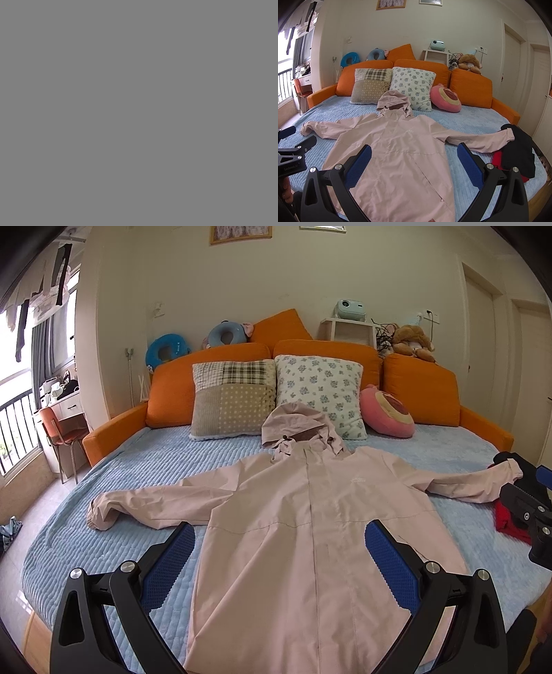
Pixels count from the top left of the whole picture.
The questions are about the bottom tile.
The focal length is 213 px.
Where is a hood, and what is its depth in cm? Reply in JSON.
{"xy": [293, 425], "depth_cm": 80.3}
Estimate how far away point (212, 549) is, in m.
0.386
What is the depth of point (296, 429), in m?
0.799
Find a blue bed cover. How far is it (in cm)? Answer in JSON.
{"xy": [145, 466], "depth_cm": 70.2}
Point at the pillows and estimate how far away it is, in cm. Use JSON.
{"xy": [276, 398], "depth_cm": 91.6}
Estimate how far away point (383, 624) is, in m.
0.229
